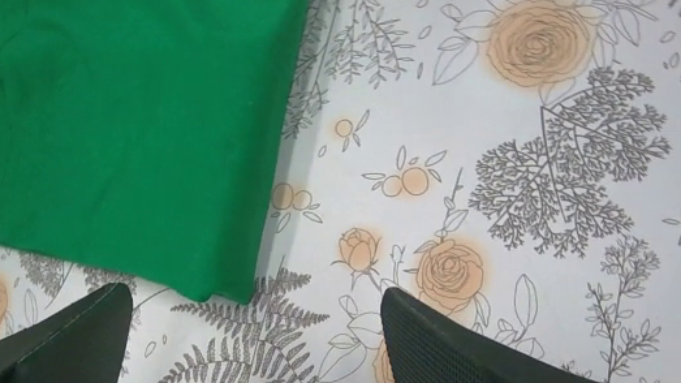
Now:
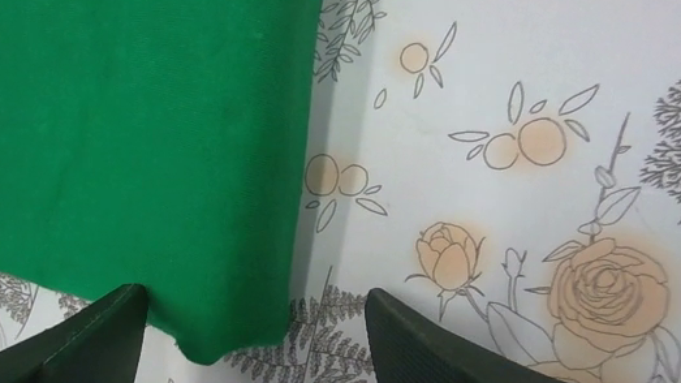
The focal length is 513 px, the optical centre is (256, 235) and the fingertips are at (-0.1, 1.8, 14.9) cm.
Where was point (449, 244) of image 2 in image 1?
[359, 241]
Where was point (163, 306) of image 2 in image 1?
[169, 269]
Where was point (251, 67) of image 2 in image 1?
[244, 120]
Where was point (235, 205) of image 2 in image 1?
[225, 202]
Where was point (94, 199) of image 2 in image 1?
[128, 201]
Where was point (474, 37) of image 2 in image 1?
[379, 118]
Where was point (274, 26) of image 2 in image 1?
[260, 98]
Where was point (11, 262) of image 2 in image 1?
[57, 245]
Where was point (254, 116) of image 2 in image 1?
[243, 149]
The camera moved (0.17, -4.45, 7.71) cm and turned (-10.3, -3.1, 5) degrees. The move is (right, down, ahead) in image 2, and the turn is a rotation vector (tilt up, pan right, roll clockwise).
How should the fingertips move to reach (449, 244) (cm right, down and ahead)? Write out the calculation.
Same point in image 1: (359, 241)
Lens distortion: small
Corrected for the turn = (359, 241) rotated by (10.3, 3.1, -5) degrees = (386, 137)
Disparity in y = 137 - 244 = -107 px
Pixels from centre = 137 - 235 = -98 px
Depth = (focal length · move down - pixels from centre · move ahead) / disparity = (513 · (-4.45) - (-98) · 7.71) / (-107) = (-2282.85 - (-755.58)) / (-107) = -1527.27 / (-107) = 14.3 cm
Right of the camera = (x - centre x) · depth / focal length = (449 - 256) · 14.3 / 513 = 5.4 cm
Down from the camera = (y - centre y) · depth / focal length = (244 - 235) · 14.3 / 513 = 0.3 cm
From the fingertips = (right, down, depth) - fingertips = (5.4, 0.3, 14.3) - (-0.1, 1.8, 14.9) = (5.5, -1.5, -0.6) cm
If I closed now, would that point be between the fingertips? no
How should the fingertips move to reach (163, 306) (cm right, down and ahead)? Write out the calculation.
Same point in image 1: (169, 269)
Lens distortion: small
Corrected for the turn = (169, 269) rotated by (10.3, 3.1, -5) degrees = (196, 183)
Disparity in y = 183 - 306 = -123 px
Pixels from centre = 183 - 235 = -52 px
Depth = (focal length · move down - pixels from centre · move ahead) / disparity = (513 · (-4.45) - (-52) · 7.71) / (-123) = (-2282.85 - (-400.92)) / (-123) = -1881.93 / (-123) = 15.3 cm
Right of the camera = (x - centre x) · depth / focal length = (163 - 256) · 15.3 / 513 = -2.8 cm
Down from the camera = (y - centre y) · depth / focal length = (306 - 235) · 15.3 / 513 = 2.1 cm
From the fingertips = (right, down, depth) - fingertips = (-2.8, 2.1, 15.3) - (-0.1, 1.8, 14.9) = (-2.7, 0.3, 0.4) cm
If I closed now, would that point be between the fingertips? maybe
